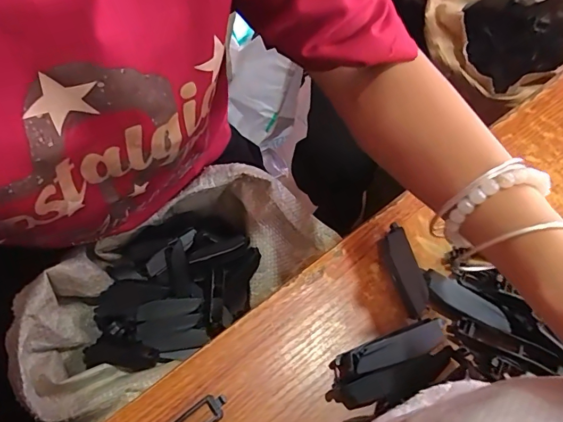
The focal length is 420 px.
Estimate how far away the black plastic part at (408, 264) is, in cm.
32.9
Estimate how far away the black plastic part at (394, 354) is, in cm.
29.5
